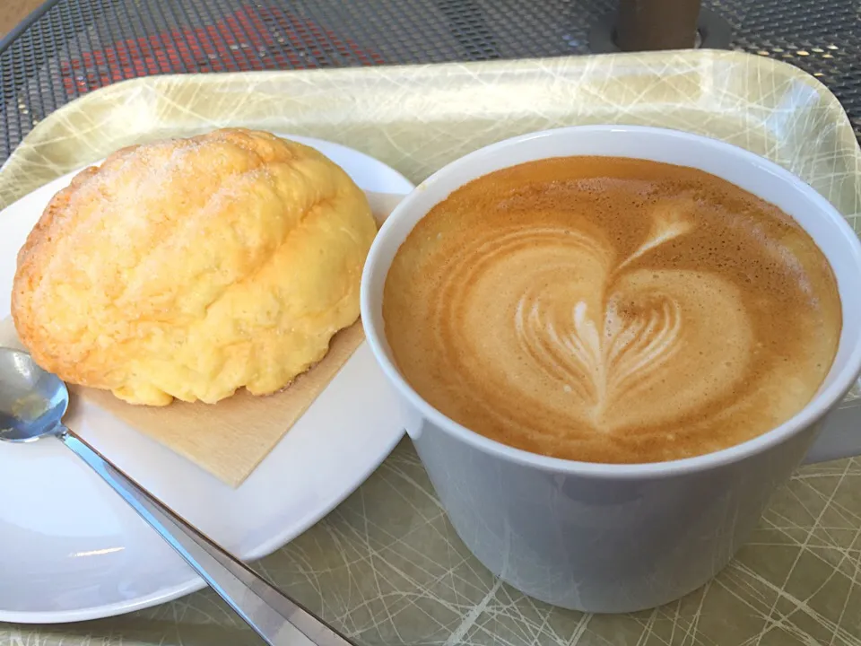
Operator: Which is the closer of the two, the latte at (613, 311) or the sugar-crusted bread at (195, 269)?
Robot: the latte
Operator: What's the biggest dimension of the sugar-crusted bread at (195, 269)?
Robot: 100 mm
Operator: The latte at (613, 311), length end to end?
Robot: 100 mm
